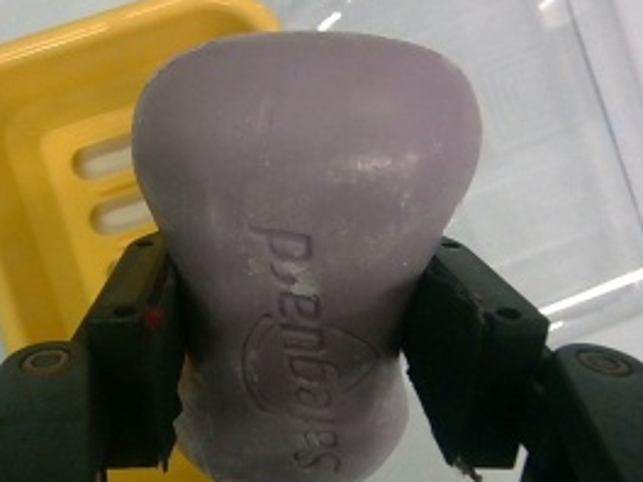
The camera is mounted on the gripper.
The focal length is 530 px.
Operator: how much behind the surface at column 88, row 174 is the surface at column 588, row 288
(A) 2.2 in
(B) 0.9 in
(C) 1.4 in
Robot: (C)
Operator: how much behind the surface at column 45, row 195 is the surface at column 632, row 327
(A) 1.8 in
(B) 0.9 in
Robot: (A)
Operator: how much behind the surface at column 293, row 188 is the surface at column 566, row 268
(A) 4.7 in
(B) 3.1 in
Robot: (A)
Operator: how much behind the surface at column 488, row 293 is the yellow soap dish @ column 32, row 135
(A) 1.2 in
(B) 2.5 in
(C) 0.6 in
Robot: (B)
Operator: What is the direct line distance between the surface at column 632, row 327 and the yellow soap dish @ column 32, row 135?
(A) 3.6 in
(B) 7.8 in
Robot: (B)
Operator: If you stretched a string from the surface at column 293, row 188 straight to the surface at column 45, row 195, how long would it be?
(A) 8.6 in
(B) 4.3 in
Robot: (B)
